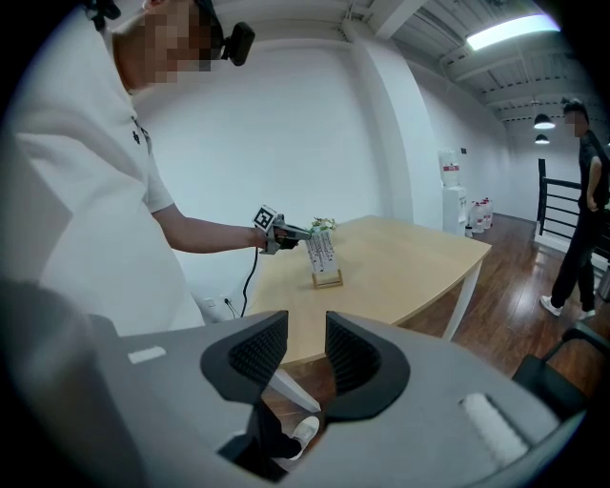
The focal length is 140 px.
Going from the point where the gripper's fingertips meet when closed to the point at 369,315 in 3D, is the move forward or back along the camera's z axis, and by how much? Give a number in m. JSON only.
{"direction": "forward", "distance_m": 0.226}

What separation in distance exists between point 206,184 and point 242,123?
545 mm

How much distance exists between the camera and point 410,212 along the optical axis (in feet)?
3.630

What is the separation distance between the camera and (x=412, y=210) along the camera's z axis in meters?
1.080

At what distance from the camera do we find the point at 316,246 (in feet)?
1.559

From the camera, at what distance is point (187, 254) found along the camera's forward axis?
1076mm

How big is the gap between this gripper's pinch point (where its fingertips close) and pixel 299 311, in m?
0.337

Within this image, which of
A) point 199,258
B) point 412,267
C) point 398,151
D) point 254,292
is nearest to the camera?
point 412,267

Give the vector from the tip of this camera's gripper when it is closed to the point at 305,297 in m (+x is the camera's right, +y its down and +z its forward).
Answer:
(0.005, 0.131, 0.352)

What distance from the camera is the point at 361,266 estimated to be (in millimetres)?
550

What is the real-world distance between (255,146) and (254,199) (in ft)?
1.341

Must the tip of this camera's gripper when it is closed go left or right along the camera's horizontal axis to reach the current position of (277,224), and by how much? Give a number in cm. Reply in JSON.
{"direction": "left", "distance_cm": 8.2}

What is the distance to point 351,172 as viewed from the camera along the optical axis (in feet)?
3.656

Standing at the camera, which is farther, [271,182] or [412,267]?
[271,182]

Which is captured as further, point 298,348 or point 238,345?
point 298,348

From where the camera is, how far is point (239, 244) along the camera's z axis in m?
0.455

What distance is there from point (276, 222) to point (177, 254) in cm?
124.3

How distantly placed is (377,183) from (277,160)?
896 mm

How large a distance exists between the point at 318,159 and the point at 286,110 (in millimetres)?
481

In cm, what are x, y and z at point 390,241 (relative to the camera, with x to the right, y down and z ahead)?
(43.6, -0.3, 68.4)

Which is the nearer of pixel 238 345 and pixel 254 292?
pixel 238 345

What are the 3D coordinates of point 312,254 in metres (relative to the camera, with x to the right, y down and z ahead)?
(0.021, 0.040, 0.484)

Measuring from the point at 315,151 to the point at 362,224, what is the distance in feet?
2.241

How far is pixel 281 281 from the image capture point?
1.923ft

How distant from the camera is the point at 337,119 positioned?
0.967m

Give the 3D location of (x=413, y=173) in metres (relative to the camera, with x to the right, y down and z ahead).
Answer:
(0.904, -0.577, 0.985)

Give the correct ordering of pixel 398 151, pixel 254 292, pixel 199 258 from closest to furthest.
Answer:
pixel 254 292
pixel 398 151
pixel 199 258
